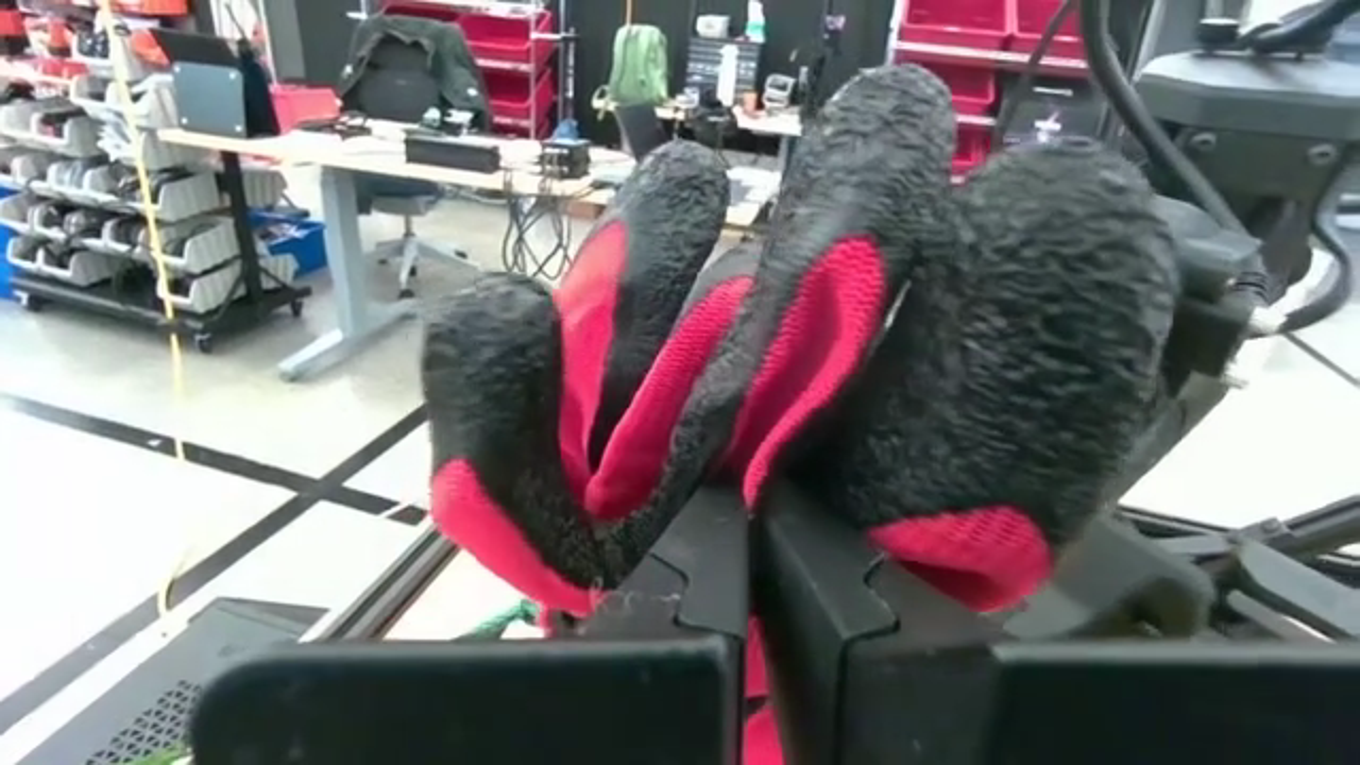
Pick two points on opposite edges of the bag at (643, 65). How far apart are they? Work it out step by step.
Actual size ≈ 27.6 cm
Edges: (613, 65), (668, 65)
Size in pixels = 668 - 613 = 55 px
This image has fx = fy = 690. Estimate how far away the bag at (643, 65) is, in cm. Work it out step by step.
Distance = focal length × actual size / size in pixels = 690 × 27.6 / 55 = 346.3 cm
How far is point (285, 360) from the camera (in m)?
2.436
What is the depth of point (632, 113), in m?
2.052
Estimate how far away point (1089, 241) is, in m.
0.080
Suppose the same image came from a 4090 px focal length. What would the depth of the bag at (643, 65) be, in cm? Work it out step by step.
Distance = focal length × actual size / size in pixels = 4090 × 27.6 / 55 = 2052.4 cm
